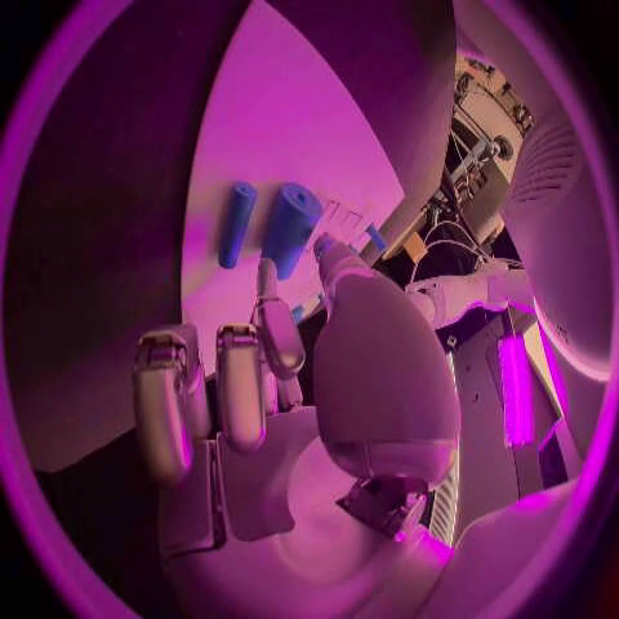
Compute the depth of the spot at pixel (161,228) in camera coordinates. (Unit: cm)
That's 7.5 cm.
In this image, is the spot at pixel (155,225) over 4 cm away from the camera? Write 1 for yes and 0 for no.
1
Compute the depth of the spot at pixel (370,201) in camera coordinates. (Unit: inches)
8.7 in from the camera.
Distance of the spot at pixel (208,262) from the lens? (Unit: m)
0.116 m, roughly.
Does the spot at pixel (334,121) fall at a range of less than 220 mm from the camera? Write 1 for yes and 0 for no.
1
